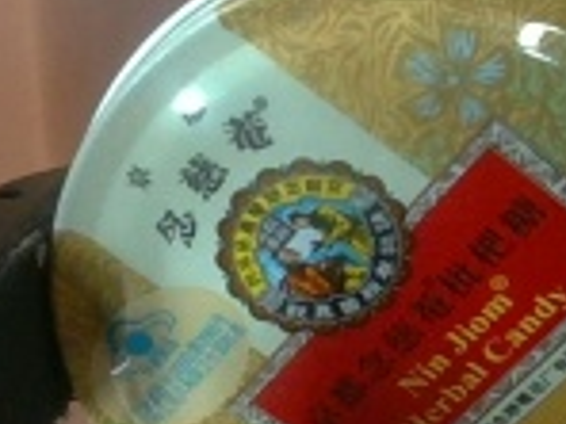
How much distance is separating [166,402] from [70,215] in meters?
0.022

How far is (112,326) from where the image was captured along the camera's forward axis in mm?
83

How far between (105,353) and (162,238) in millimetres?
15

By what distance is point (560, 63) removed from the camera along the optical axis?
0.069 meters

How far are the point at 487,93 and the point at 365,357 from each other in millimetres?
29

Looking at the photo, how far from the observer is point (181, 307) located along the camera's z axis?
0.082 metres

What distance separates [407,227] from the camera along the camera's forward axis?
0.250 ft

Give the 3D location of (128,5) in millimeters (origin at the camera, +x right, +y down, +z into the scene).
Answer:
(-23, -31, 125)

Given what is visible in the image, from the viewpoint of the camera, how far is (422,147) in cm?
7.3

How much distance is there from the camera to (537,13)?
0.068 metres

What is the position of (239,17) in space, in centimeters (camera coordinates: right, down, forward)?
(-0.4, -1.7, 7.0)

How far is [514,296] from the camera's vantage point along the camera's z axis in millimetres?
78

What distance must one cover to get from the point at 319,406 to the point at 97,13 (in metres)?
0.072

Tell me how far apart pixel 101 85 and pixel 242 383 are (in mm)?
66

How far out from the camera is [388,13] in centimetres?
6.9

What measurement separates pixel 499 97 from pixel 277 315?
0.029 m

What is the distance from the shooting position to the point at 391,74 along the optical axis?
0.071m

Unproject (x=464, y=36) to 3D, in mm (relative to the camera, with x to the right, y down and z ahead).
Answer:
(15, -15, 69)
